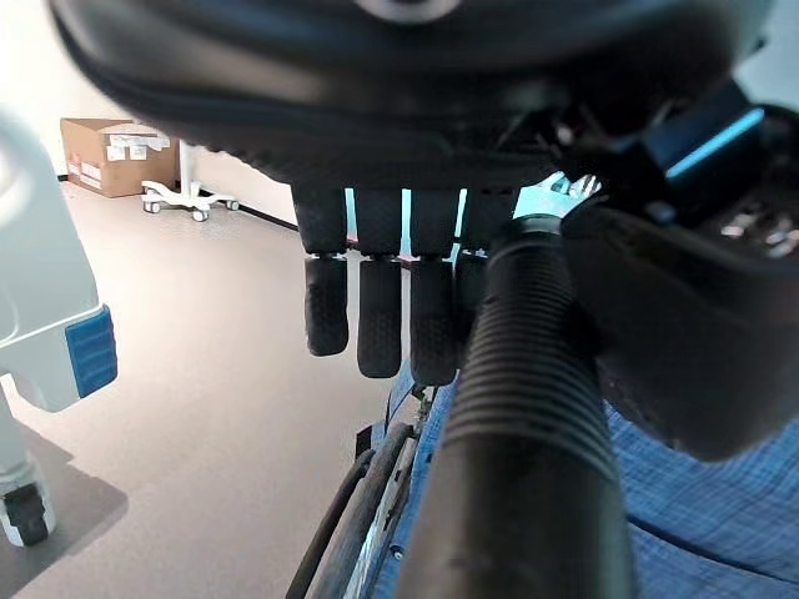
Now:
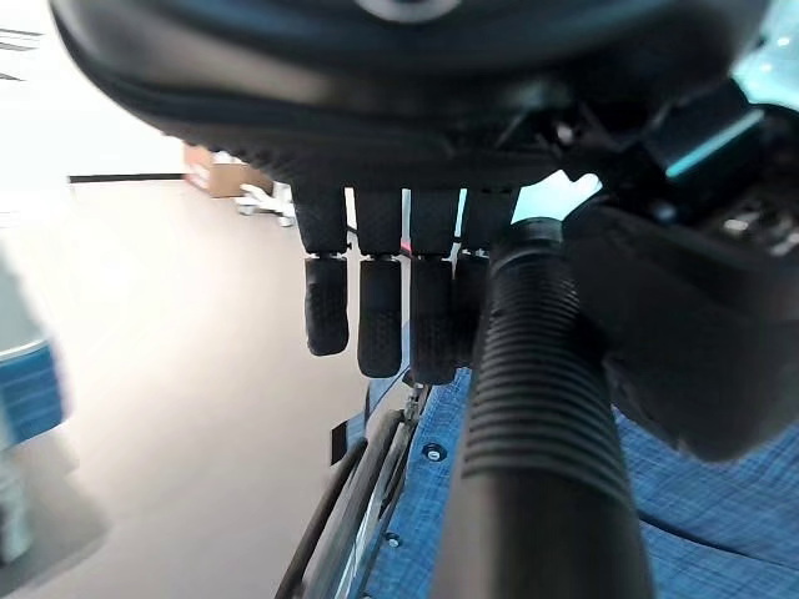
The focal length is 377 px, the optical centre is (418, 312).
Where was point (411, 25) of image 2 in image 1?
on the gripper
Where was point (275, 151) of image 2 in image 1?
on the gripper
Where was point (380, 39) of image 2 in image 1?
on the gripper
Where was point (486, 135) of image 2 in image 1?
on the gripper
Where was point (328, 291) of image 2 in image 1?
on the gripper
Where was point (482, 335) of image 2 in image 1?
on the gripper
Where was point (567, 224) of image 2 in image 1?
on the gripper
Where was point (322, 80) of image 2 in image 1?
on the gripper
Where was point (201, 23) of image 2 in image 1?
on the gripper
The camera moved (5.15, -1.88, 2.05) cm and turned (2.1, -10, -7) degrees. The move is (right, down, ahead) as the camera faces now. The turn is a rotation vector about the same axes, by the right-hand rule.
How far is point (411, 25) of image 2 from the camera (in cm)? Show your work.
Match in image 1: it moves with the camera, so can't triangulate
Depth ≈ 4.3 cm
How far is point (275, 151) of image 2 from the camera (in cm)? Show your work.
Match in image 1: it moves with the camera, so can't triangulate
Depth ≈ 6.2 cm
